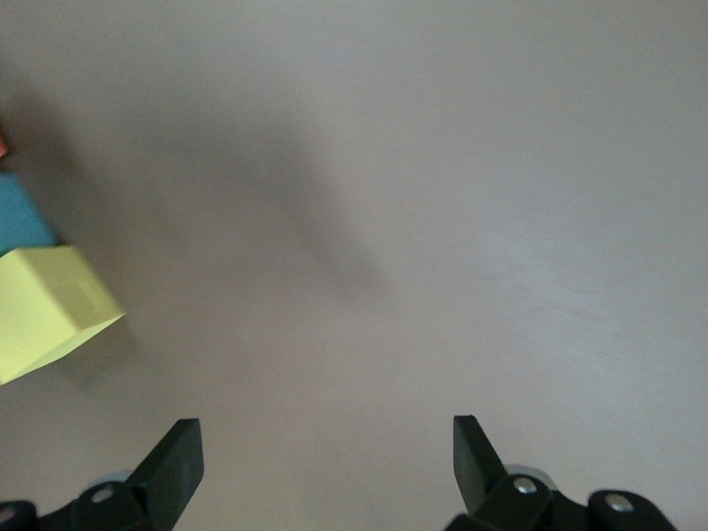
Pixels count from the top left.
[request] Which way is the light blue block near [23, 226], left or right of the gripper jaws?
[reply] That's left.
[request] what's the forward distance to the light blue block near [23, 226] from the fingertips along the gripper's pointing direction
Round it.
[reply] Approximately 14 centimeters.
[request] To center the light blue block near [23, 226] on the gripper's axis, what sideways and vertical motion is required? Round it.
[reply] You'd move 22 centimeters to the left and 7 centimeters up.
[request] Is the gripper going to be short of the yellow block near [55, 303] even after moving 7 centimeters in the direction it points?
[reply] Yes.
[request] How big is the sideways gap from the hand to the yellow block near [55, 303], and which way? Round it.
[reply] My estimate is 18 centimeters to the left.
